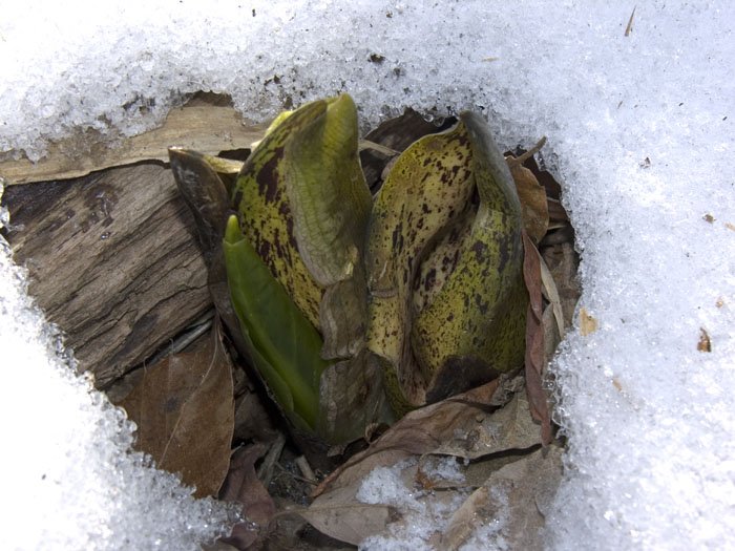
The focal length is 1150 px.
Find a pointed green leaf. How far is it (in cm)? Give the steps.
Location: (275, 330)
Edges: (229, 220), (315, 424)
Size in pixels = √((315 − 229)² + (424 − 220)²) = 221 px
Actual size ≈ 6.7 cm
Depth = focal length × actual size / size in pixels = 1150 × 6.7 / 221 = 34.9 cm
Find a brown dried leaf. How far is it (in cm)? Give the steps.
Location: (444, 433)
Edges: (314, 492), (528, 408)
Size in pixels = √((528 − 314)² + (492 − 408)²) = 230 px
Actual size ≈ 7.4 cm
Depth = focal length × actual size / size in pixels = 1150 × 7.4 / 230 = 37.0 cm
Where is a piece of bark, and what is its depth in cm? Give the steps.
Location: (110, 262)
Edges: (64, 183), (159, 344)
Size in pixels = √((159 − 64)² + (344 − 183)²) = 187 px
Actual size ≈ 6.1 cm
Depth = focal length × actual size / size in pixels = 1150 × 6.1 / 187 = 37.5 cm
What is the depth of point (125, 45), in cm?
37.1
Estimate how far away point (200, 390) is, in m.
0.375
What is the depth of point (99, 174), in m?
0.370
